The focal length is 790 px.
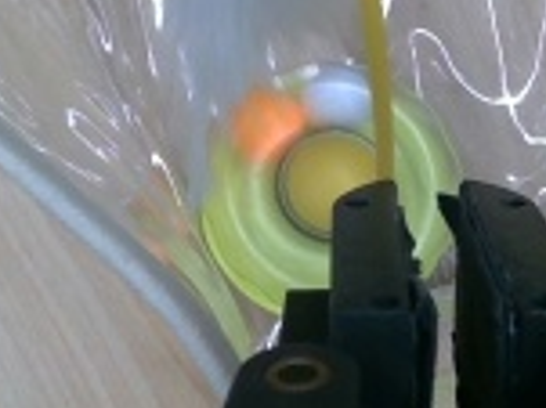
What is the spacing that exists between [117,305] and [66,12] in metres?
0.109

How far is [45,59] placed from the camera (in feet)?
0.975

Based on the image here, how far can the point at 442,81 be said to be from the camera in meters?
0.310

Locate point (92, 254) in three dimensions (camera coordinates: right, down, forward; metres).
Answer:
(-0.065, 0.019, 0.299)

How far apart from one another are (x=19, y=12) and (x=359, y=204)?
21.5 cm

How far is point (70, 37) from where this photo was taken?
0.978 ft

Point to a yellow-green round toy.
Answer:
(323, 200)

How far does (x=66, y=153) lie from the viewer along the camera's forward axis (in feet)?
0.978

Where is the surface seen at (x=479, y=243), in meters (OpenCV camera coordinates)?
(0.025, 0.005, 0.093)

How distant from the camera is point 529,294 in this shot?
7.9 cm

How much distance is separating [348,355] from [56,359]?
0.799ft

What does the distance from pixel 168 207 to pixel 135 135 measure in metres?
0.029

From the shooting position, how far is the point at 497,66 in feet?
1.024

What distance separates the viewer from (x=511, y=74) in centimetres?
31.3

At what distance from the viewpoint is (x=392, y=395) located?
0.265ft
